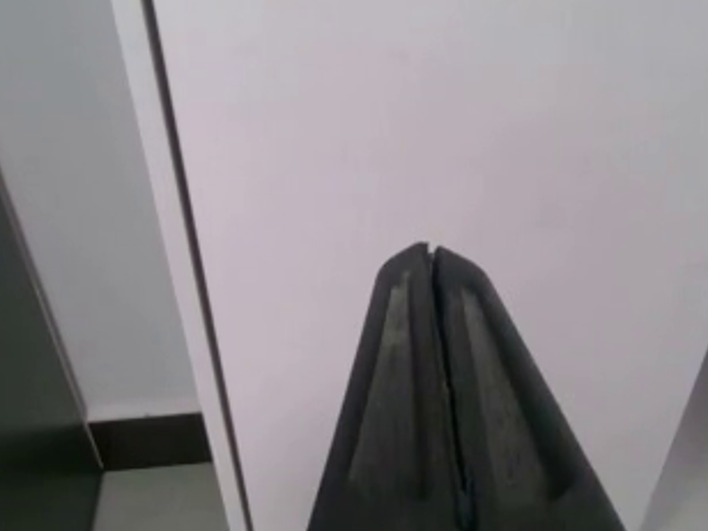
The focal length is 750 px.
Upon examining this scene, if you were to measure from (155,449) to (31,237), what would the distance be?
257mm

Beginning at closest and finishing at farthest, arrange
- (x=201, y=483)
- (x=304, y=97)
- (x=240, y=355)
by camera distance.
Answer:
(x=304, y=97) → (x=240, y=355) → (x=201, y=483)

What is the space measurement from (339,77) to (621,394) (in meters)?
0.22

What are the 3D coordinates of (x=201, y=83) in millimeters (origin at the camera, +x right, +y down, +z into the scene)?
(-50, -59, 253)

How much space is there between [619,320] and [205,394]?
0.627 feet

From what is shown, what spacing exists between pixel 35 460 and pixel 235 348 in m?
0.35

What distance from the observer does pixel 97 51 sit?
20.64 inches

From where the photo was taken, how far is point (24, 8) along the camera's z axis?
50.4 centimetres

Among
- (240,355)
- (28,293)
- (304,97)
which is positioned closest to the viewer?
(304,97)

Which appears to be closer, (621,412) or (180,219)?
(180,219)

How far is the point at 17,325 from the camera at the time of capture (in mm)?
577

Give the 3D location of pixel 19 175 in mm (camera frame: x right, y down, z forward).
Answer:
(-249, -66, 572)

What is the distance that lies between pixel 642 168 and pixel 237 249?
0.526 feet

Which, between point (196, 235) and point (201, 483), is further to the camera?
point (201, 483)

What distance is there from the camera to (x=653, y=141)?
11.40 inches

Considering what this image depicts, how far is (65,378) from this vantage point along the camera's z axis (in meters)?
0.67

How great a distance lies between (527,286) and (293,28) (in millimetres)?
149

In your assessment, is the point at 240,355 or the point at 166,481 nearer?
the point at 240,355

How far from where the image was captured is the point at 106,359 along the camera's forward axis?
688 millimetres

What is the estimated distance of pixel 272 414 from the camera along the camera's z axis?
0.35m

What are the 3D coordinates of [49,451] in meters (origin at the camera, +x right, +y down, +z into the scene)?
(-0.250, 0.153, 0.618)

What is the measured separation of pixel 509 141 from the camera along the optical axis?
282 mm

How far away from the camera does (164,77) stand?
0.25 metres
